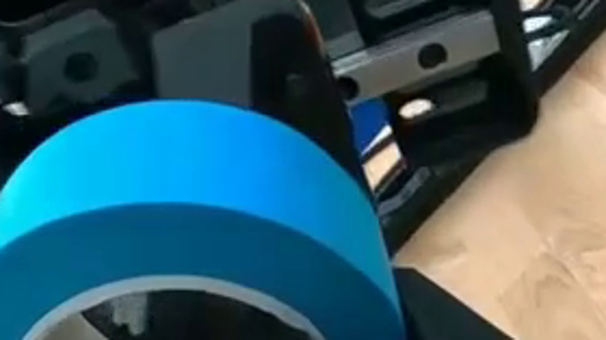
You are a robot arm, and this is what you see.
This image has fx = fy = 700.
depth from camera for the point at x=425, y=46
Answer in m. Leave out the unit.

0.157

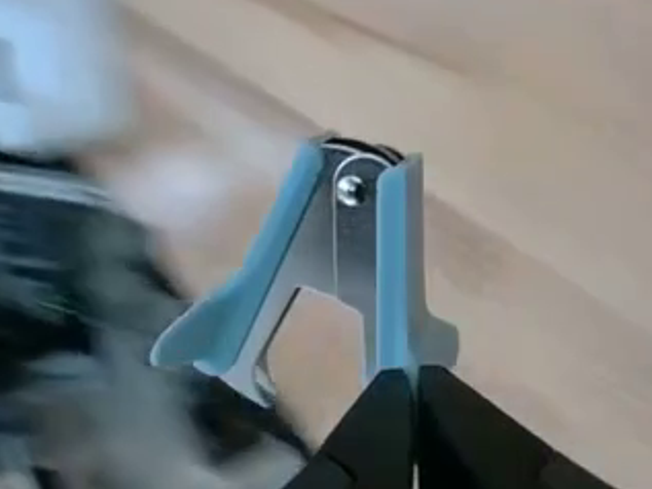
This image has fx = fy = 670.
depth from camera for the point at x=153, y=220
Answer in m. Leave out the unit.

0.530

